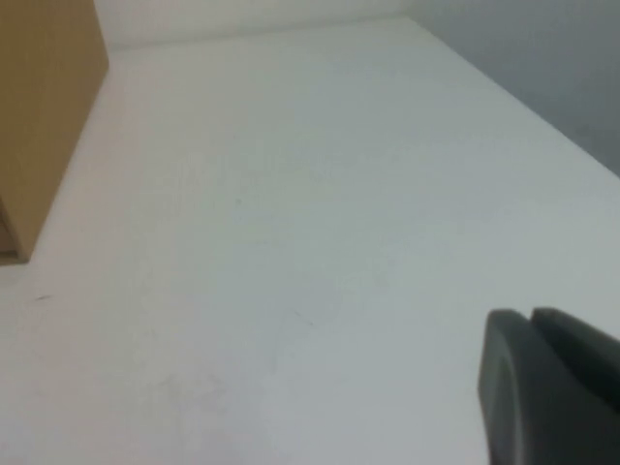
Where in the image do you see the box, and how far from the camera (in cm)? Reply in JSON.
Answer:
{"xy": [44, 116], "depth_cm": 40.9}

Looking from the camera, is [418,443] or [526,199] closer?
[418,443]

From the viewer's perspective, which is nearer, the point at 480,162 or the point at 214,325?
the point at 214,325

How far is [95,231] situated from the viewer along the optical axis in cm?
38.9

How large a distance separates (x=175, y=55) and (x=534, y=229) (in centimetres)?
43.4

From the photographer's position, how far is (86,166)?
45.6cm

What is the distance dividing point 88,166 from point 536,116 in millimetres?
361

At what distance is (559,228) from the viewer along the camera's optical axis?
364mm

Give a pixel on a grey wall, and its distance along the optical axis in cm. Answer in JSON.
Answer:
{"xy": [542, 58], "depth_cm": 67.9}

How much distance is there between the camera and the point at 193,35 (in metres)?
0.678

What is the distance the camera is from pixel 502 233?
363 millimetres

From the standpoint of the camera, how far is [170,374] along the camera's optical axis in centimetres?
28.9

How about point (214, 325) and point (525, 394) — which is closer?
point (525, 394)

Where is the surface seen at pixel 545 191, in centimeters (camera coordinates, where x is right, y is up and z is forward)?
(16.4, 3.2, 39.7)

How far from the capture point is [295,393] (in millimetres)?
277

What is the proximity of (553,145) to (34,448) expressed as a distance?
15.49 inches

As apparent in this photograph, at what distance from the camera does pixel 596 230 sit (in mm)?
360

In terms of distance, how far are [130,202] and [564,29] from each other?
527mm

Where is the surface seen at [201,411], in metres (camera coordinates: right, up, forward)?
(-0.046, -0.080, 0.271)
